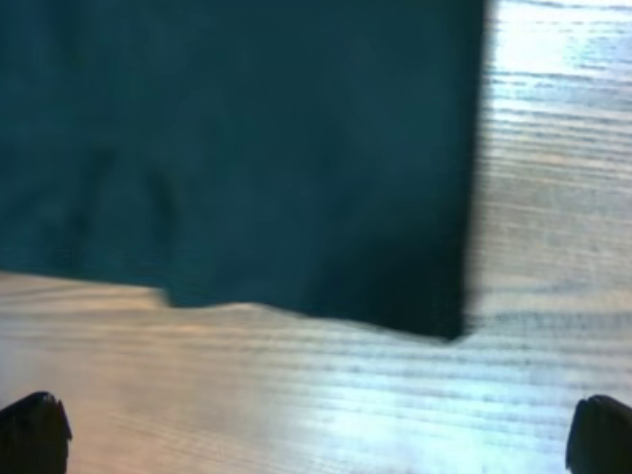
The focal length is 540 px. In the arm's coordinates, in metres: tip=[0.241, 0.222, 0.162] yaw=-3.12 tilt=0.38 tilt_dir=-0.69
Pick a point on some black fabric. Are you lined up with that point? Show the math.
Black fabric: at (135, 105)
Spot straight below the gripper: (424, 236)
Error right in the picture ≈ -0.154 m
Error up in the picture ≈ 0.061 m
Picture right, in the arm's axes = (cos(yaw), sin(yaw)) = (cos(-3.12), sin(-3.12)) = (-1.000, -0.022)
Picture up, in the arm's axes = (-sin(yaw), cos(yaw)) = (0.022, -1.000)
Move = error right × picture right + error up × picture up = -0.154 × (-1.000, -0.022) + 0.061 × (0.022, -1.000) = (0.155, -0.058) m
New position = tip + move = (0.241, 0.222) + (0.155, -0.058) = (0.396, 0.164) m
Length of the move = √(0.155² + (-0.058)²) = 0.165 m
Lined up (within 0.02 m)? 0.165 ≥ 0.02, so no
